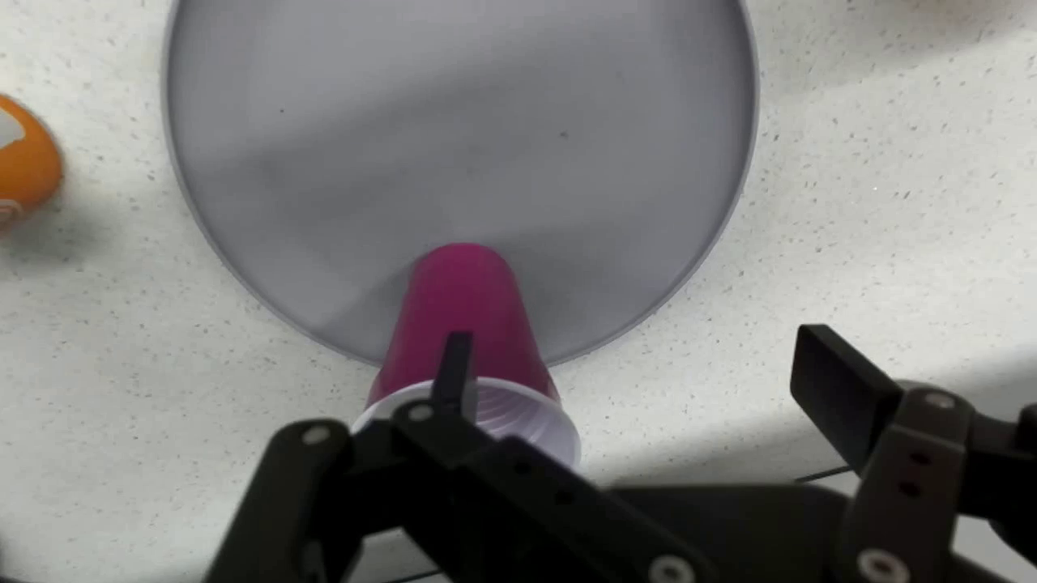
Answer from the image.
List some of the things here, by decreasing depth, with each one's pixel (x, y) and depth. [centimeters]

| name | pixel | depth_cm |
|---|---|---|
| gray round plate | [322, 148] | 27.6 |
| magenta plastic cup | [469, 287] | 27.0 |
| orange bottle | [31, 168] | 24.8 |

